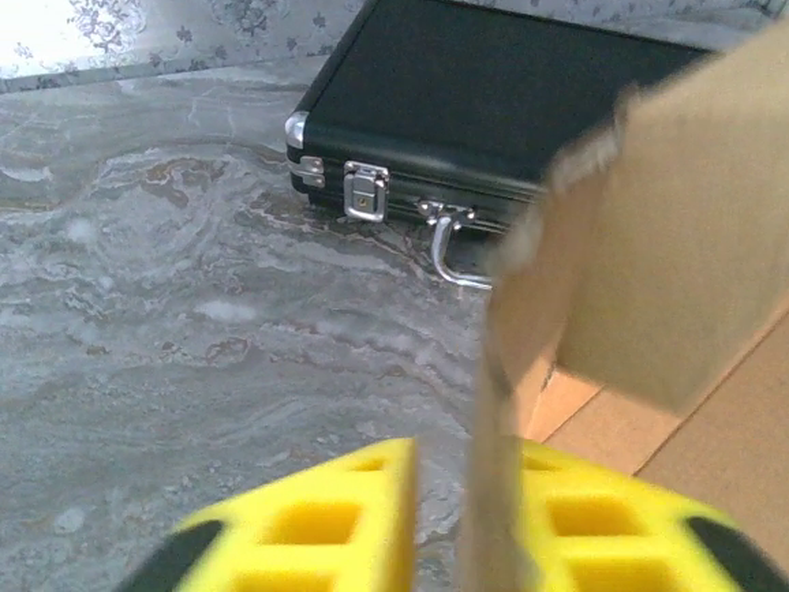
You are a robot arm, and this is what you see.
To bring the fingertips to the black case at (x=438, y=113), the gripper must move 1 cm to the left, 2 cm up and 26 cm forward.
